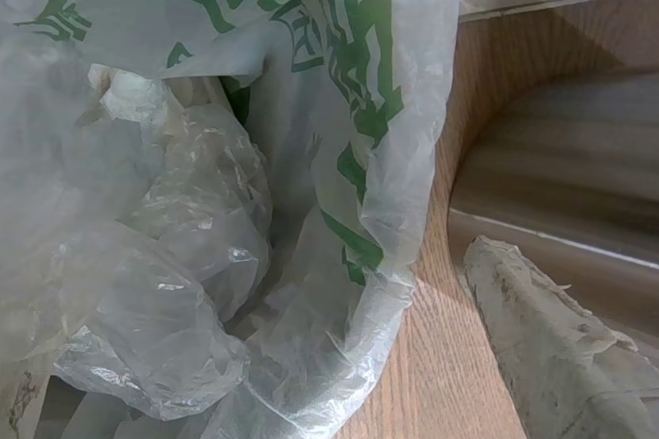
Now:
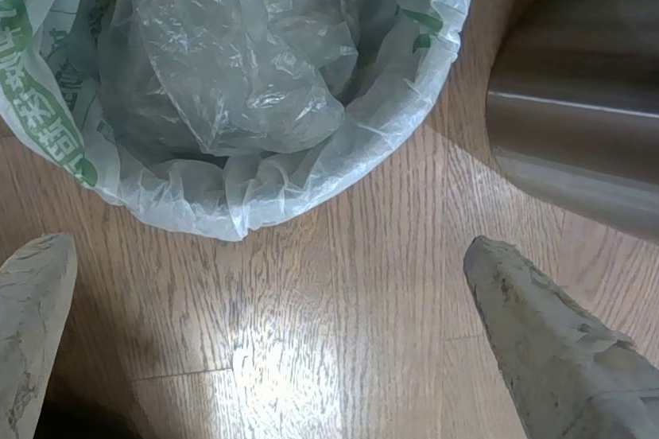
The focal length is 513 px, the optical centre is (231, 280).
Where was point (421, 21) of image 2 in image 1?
[347, 242]
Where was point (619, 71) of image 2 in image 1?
[608, 214]
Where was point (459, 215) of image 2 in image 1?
[429, 355]
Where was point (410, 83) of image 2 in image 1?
[339, 344]
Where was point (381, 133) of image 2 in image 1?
[296, 421]
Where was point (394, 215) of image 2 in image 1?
hidden
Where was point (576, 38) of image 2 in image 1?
[547, 168]
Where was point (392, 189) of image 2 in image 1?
hidden
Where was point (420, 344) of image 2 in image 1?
out of view
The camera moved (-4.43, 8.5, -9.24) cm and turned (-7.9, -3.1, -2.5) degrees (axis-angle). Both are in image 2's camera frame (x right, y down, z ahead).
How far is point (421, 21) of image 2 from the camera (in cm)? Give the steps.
Same point in image 1: (347, 242)
Lens distortion: small
Corrected for the turn = (347, 242) rotated by (7.9, 3.1, 2.5) degrees = (382, 175)
Parallax in y = 175 - 21 = 154 px
Pixels from centre = 175 - 280 = -105 px
Depth = (focal length * move down - pixels from centre * move ahead) / parallax = (513 * 8.5 - (-105) * (-9.24)) / 154 = (4360.5 - 970.2) / 154 = 3390.3 / 154 = 22.0 cm
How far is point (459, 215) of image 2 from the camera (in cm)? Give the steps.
Same point in image 1: (429, 355)
Lens distortion: small
Corrected for the turn = (429, 355) rotated by (7.9, 3.1, 2.5) degrees = (457, 294)
Parallax in y = 294 - 215 = 79 px
Pixels from centre = 294 - 280 = 14 px
Depth = (focal length * move down - pixels from centre * move ahead) / parallax = (513 * 8.5 - 14 * (-9.24)) / 79 = (4360.5 - (-129.36)) / 79 = 4489.86 / 79 = 56.8 cm
